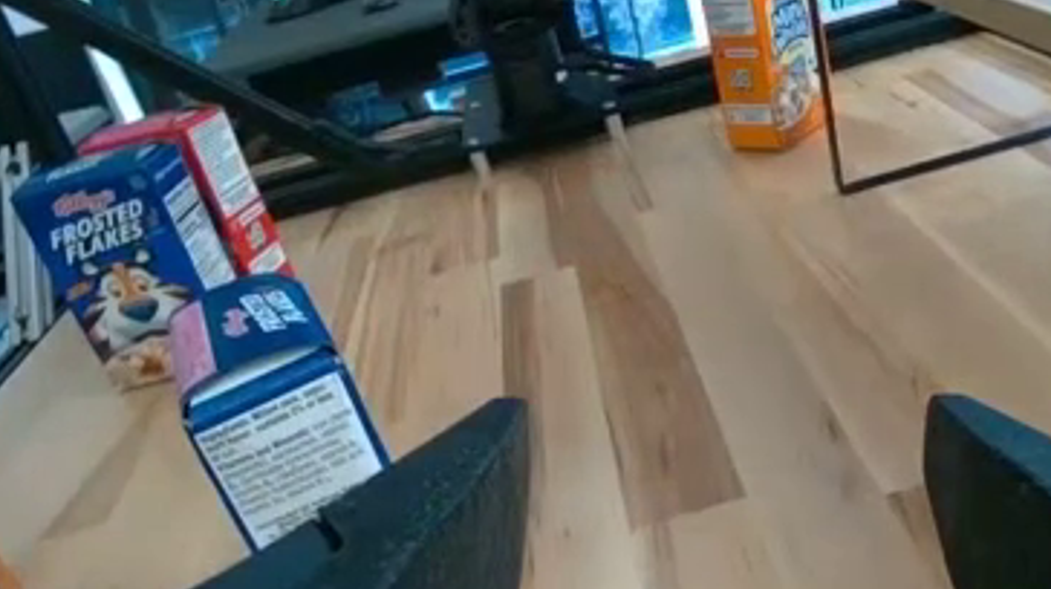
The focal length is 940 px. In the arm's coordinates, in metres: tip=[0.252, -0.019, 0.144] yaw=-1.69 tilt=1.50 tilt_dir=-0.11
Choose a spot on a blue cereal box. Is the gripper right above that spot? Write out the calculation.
Blue cereal box: at (275, 420)
Going straight down, the gripper lands: below the picture
Error right in the picture ≈ -0.116 m
Error up in the picture ≈ 0.106 m
Picture right, in the arm's axes = (cos(yaw), sin(yaw)) = (cos(-1.69), sin(-1.69)) = (-0.119, -0.993)
Picture up, in the arm's axes = (-sin(yaw), cos(yaw)) = (0.993, -0.119)
Move = error right × picture right + error up × picture up = -0.116 × (-0.119, -0.993) + 0.106 × (0.993, -0.119) = (0.119, 0.103) m
New position = tip + move = (0.252, -0.019) + (0.119, 0.103) = (0.371, 0.084) m
Length of the move = √(0.119² + 0.103²) = 0.157 m
Lined up (within 0.02 m)? 0.157 ≥ 0.02, so no
